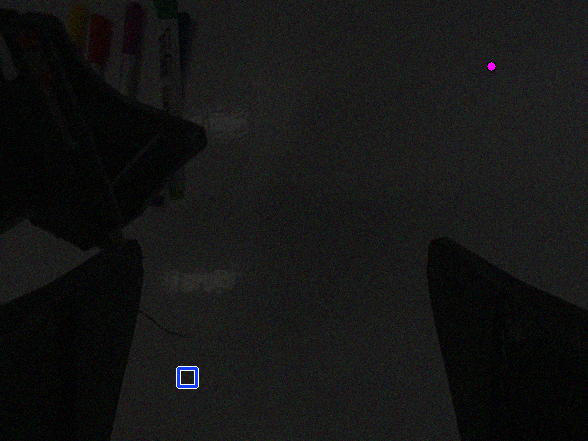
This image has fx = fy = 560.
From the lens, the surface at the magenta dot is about 32.6 centimeters away.
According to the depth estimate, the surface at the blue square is 36.8 centimeters from the camera.
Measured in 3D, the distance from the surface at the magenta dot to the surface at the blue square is 27.0 centimeters.
